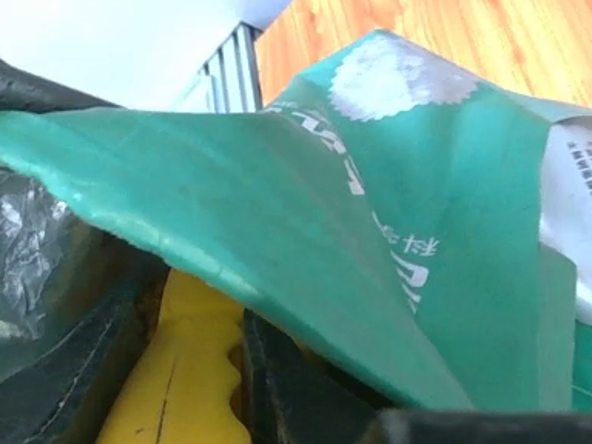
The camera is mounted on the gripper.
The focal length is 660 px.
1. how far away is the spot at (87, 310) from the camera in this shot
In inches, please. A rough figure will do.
5 inches
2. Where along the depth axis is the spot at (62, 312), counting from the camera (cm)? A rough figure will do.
13 centimetres
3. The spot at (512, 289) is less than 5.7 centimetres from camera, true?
No
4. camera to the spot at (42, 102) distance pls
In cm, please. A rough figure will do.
9 centimetres
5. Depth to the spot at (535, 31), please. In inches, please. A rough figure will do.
17 inches
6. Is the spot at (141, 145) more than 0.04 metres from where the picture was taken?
Yes
